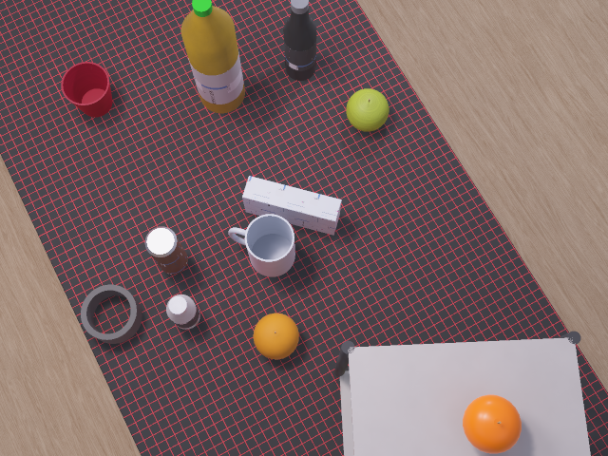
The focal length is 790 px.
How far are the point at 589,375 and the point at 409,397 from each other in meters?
0.47

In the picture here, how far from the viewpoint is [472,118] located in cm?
237.4

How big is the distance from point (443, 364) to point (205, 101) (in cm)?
69.6

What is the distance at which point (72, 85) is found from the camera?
147.9 centimetres

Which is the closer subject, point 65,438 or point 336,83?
point 336,83

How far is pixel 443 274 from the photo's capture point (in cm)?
142.5

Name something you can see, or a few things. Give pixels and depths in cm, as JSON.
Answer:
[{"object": "bottle", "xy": [183, 312], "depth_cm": 130.8}]

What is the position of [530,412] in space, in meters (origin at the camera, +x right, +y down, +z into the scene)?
(0.302, 0.246, 1.055)

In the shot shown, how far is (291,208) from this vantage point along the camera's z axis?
1.37 m

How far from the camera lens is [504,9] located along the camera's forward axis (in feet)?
8.13

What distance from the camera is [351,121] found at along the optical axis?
1.47m

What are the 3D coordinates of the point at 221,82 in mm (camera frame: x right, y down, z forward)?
(-145, -257, 1394)

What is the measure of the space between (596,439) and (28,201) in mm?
1090

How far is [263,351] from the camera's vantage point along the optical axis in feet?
4.37

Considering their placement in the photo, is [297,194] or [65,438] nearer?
[297,194]

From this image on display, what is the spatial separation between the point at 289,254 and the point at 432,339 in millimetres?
300

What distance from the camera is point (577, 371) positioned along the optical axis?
1070 mm

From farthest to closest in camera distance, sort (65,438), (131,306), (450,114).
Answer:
1. (450,114)
2. (65,438)
3. (131,306)
